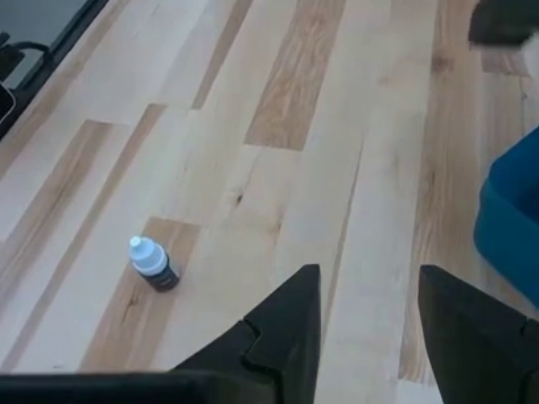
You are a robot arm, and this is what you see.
Q1. Find the true width of the small bottle near (149, 258).
A1. 0.7 inches

Q2. Depth reading at the small bottle near (149, 258)?
A. 5.9 inches B. 3.7 inches C. 9.3 inches
A2. C. 9.3 inches

